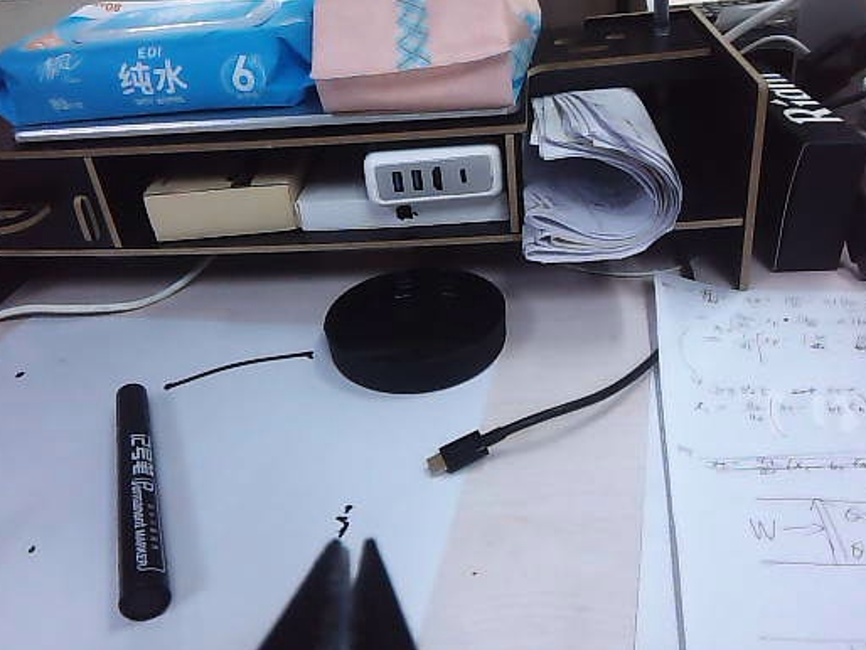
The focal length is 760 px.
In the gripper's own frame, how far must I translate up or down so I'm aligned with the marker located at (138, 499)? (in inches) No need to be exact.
Down 7 inches
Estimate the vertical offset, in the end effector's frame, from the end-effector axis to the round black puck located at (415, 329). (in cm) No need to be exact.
Down 17 centimeters
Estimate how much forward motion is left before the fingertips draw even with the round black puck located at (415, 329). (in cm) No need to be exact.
About 27 centimeters
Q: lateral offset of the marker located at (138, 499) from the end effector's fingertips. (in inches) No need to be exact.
Left 4 inches
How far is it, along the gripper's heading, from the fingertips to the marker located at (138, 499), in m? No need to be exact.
About 0.15 meters
